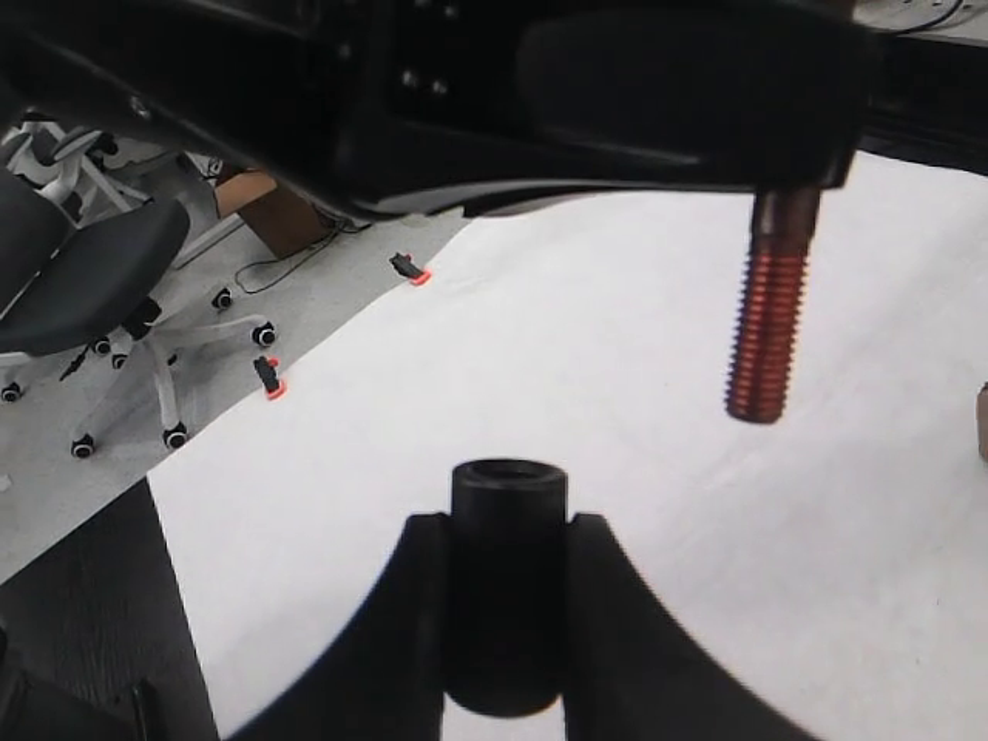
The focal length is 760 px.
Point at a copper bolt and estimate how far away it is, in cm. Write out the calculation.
Location: (783, 224)
Endpoints: (751, 422), (789, 192)
Apparent size = √((789 - 751)² + (422 - 192)²) = 233 px
Physical size ≈ 3.5 cm
Distance = focal length · physical size / apparent size = 760 · 3.5 / 233 = 11.4 cm
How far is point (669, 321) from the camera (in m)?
0.557
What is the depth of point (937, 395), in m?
0.426
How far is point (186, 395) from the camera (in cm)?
235.8
